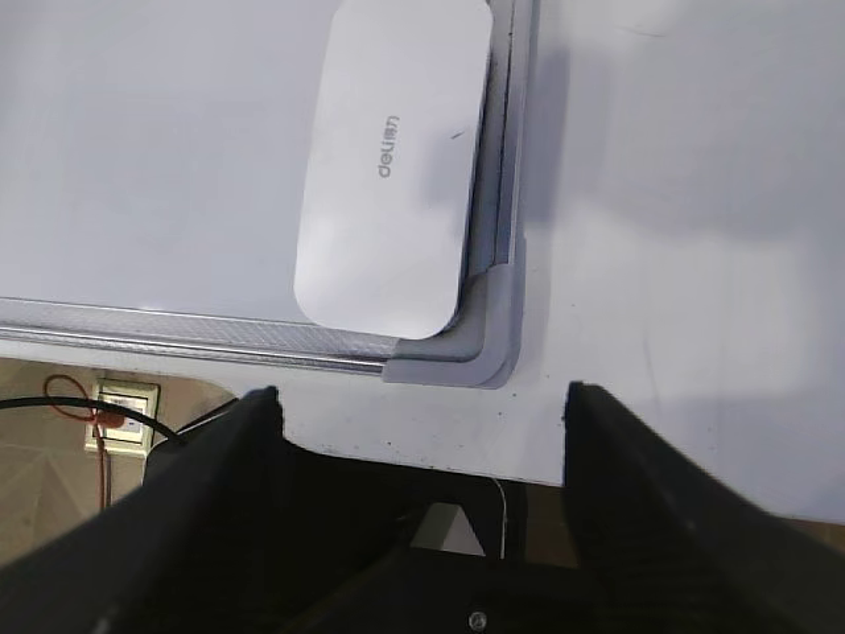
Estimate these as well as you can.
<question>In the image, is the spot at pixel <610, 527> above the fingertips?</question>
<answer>no</answer>
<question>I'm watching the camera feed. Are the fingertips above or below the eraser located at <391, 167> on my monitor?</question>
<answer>below</answer>
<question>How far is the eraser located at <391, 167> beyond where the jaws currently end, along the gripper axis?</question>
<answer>approximately 0.130 m</answer>
